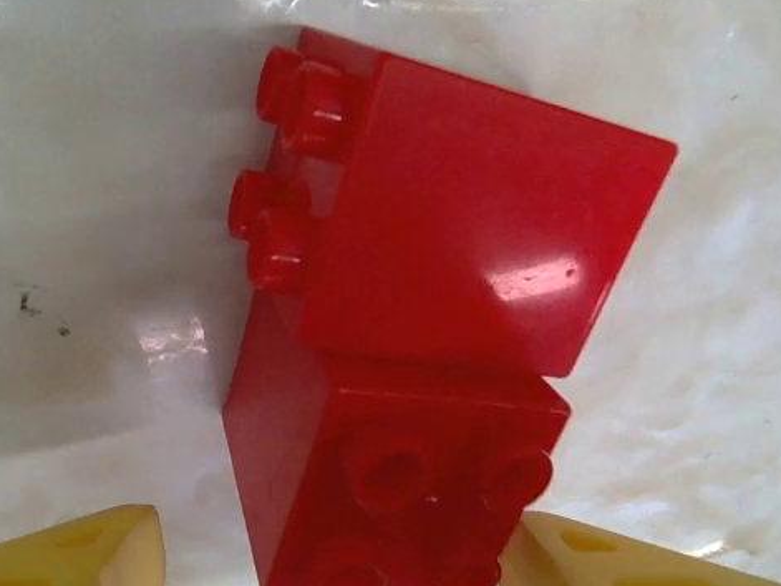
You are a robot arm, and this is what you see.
(1) Does a 10 millimetres opening suffice to grasp the red lego seen at column 435, row 214 across its width? Reply YES or NO.
Solution: NO
(2) Could you tell me how long the red lego seen at column 435, row 214 is in the real world?
Solution: 48 millimetres
(3) Can you tell how far the red lego seen at column 435, row 214 is from the camera?
Solution: 69 millimetres
